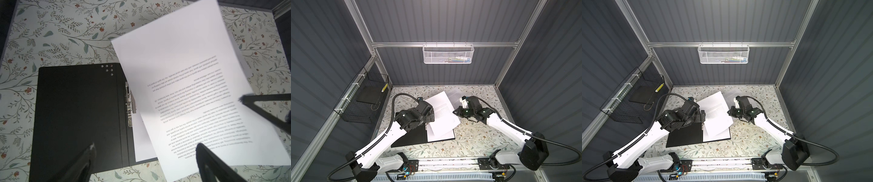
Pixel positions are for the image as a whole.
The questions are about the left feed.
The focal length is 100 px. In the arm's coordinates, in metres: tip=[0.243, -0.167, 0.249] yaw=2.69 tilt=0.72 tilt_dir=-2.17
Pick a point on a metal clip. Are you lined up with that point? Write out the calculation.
Metal clip: pixel (130, 107)
Where the gripper would land, going straight down: (134, 127)
Gap right in the image ≈ -0.016 m
Gap up in the image ≈ 0.059 m
Image right, in the arm's axes = (cos(yaw), sin(yaw)) = (cos(2.69), sin(2.69)) = (-0.900, 0.436)
Image up, in the arm's axes = (-sin(yaw), cos(yaw)) = (-0.436, -0.900)
Move = gap right × image right + gap up × image up = -0.016 × (-0.900, 0.436) + 0.059 × (-0.436, -0.900) = (-0.011, -0.060) m
Target = tip + move = (0.243, -0.167) + (-0.011, -0.060) = (0.232, -0.227) m
Length of the move = √((-0.011)² + (-0.060)²) = 0.061 m
Lined up (within 0.02 m)? 0.061 ≥ 0.02, so no
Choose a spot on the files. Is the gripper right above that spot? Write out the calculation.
Files: pixel (189, 79)
Where the gripper would land, going straight down: (134, 127)
Gap right in the image ≈ 0.098 m
Gap up in the image ≈ 0.095 m
Image right, in the arm's axes = (cos(yaw), sin(yaw)) = (cos(2.69), sin(2.69)) = (-0.900, 0.436)
Image up, in the arm's axes = (-sin(yaw), cos(yaw)) = (-0.436, -0.900)
Move = gap right × image right + gap up × image up = 0.098 × (-0.900, 0.436) + 0.095 × (-0.436, -0.900) = (-0.130, -0.043) m
Target = tip + move = (0.243, -0.167) + (-0.130, -0.043) = (0.113, -0.210) m
Length of the move = √((-0.130)² + (-0.043)²) = 0.137 m
Lined up (within 0.02 m)? 0.137 ≥ 0.02, so no
